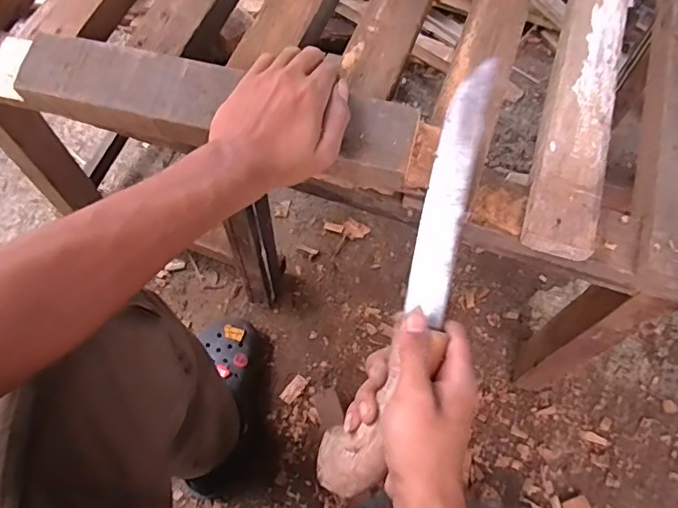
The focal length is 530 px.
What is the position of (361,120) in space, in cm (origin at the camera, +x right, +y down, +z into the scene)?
(1.8, -10.8, 42.6)

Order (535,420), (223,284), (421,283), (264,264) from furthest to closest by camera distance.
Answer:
(223,284) → (535,420) → (264,264) → (421,283)

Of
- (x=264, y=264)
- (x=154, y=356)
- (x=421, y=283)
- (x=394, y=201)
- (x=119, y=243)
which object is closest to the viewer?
(x=119, y=243)

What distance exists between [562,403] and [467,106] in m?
0.558

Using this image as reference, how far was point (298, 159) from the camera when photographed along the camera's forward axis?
0.397 m

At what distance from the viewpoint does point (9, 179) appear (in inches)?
36.89

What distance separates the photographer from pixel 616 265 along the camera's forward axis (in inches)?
17.88

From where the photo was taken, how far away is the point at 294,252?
907 millimetres

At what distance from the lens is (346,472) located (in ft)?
1.189

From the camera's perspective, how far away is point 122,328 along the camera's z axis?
34.7cm

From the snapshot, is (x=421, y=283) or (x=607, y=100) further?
(x=607, y=100)

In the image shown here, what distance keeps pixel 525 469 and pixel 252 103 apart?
0.652 m

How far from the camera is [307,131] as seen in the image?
39.4 cm

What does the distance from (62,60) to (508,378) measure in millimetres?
711

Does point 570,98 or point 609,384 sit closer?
point 570,98

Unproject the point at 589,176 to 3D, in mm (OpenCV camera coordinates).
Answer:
(222, -69, 467)

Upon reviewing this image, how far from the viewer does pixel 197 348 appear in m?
0.537

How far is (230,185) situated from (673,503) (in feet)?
2.561

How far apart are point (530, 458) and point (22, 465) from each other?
2.202ft

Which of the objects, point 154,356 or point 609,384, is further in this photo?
point 609,384

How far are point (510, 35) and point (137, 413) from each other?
48.9cm

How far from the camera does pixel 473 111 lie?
434 millimetres

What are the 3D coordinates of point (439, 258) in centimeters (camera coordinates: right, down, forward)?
(7.8, 0.3, 40.6)
